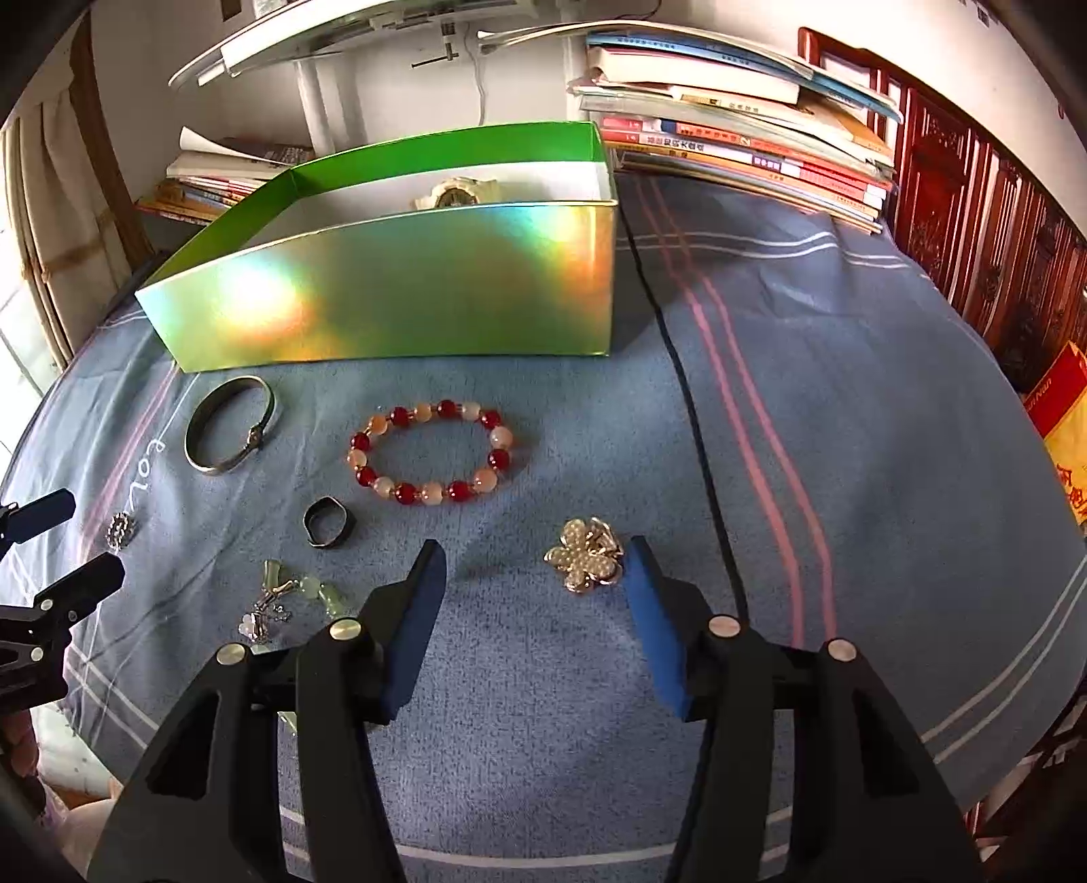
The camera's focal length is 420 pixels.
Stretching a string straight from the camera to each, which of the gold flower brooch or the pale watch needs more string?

The pale watch.

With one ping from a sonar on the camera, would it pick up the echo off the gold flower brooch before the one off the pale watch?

Yes.

